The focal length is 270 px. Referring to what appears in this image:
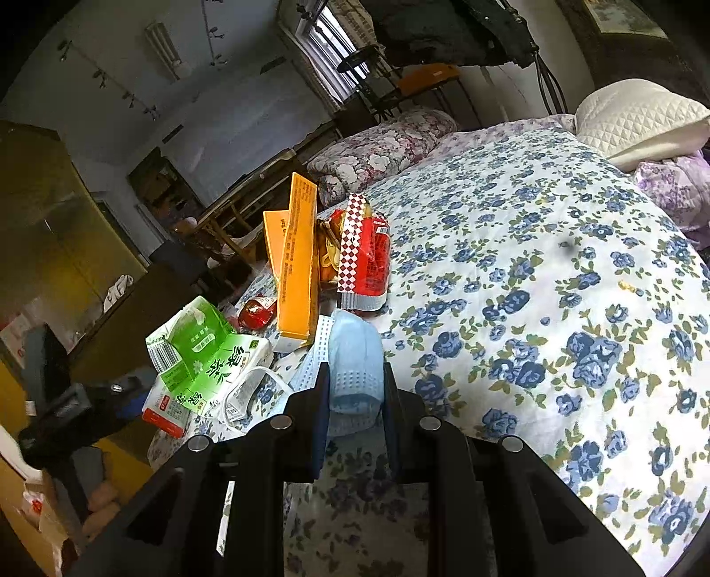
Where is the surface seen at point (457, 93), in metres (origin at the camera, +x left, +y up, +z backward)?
(-0.642, 1.329, -1.270)

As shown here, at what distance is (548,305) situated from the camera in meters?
0.106

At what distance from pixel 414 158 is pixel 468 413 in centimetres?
133.8

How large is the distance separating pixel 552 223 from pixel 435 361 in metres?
0.119

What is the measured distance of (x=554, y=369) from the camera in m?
0.087

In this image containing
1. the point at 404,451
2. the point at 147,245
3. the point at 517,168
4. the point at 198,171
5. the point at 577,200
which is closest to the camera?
the point at 404,451

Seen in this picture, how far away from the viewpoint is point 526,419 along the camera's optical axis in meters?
0.081

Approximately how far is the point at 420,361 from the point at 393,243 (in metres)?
0.136

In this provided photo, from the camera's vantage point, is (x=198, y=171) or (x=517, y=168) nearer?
(x=517, y=168)

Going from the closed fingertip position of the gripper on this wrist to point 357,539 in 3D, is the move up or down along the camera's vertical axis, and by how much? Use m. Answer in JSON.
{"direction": "down", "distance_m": 0.057}

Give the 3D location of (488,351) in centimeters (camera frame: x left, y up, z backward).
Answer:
(-5.9, -2.2, -11.2)

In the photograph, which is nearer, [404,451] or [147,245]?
[404,451]

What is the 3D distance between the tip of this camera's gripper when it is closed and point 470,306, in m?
0.069

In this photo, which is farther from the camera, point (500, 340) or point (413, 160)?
point (413, 160)

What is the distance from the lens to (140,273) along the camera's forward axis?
49.00 inches

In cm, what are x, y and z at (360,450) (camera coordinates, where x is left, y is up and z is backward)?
(-0.2, -6.7, -11.2)

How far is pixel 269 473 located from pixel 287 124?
3.611m

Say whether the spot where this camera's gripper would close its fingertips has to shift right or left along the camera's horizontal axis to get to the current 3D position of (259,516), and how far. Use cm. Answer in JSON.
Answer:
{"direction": "left", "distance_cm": 2.1}

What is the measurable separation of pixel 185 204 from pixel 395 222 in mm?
3598

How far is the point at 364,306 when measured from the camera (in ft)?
0.536

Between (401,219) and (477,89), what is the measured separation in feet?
5.181

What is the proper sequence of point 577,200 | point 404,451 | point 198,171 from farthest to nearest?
point 198,171 → point 577,200 → point 404,451

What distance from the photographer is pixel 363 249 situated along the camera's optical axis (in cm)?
15.5

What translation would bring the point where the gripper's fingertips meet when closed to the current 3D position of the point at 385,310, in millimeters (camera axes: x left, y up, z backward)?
(-18, 32, -46)

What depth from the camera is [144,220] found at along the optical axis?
2.454 m

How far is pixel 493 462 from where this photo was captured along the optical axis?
0.198 feet

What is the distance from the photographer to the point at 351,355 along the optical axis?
0.111 meters
